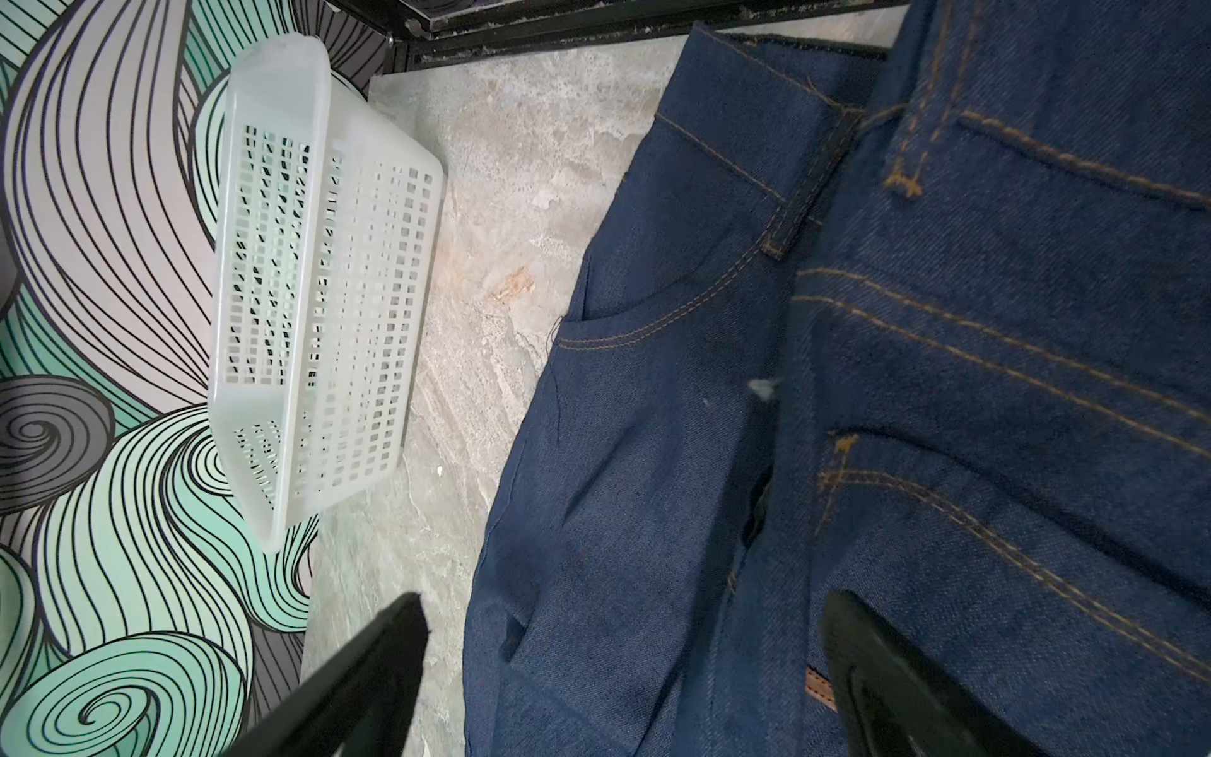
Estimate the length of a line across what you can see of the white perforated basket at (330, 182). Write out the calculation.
True size: about 29.6 cm
Opposite edges: (309, 515), (338, 84)
Size in the image = sqrt((338 - 309)^2 + (515 - 84)^2) = 432 px
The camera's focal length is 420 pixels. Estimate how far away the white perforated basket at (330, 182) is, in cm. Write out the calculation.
Distance = focal length * true size / size in the image = 420 * 29.6 / 432 = 28.8 cm
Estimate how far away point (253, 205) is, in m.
0.43
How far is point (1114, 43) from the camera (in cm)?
9.7
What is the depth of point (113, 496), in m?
0.44
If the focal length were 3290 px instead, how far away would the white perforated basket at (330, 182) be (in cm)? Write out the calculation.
Distance = focal length * true size / size in the image = 3290 * 29.6 / 432 = 225.4 cm
